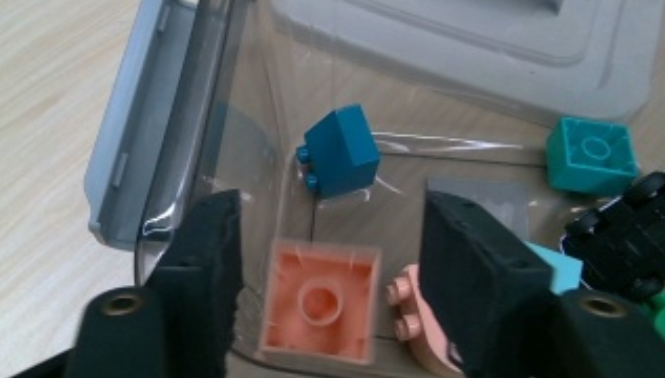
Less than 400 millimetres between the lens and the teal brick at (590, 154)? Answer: yes
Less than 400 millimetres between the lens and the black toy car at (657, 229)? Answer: yes
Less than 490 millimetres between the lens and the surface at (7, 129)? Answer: yes
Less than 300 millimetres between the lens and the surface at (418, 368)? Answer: yes
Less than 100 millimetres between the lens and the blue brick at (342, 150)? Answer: no
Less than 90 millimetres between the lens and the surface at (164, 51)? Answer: no
